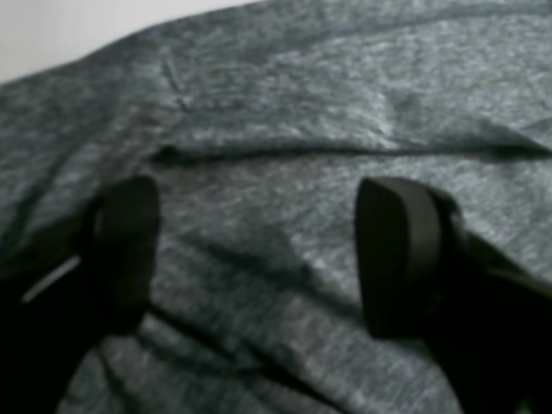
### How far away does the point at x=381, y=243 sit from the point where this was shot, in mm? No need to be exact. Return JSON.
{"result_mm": 89}

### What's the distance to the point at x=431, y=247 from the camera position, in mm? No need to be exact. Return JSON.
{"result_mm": 78}

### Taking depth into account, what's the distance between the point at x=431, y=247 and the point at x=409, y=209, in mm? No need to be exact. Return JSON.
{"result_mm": 9}

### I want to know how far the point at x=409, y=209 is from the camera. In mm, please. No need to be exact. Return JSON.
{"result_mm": 80}

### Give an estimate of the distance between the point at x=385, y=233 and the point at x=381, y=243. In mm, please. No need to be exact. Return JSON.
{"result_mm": 3}

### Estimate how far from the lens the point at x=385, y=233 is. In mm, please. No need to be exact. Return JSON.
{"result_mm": 87}

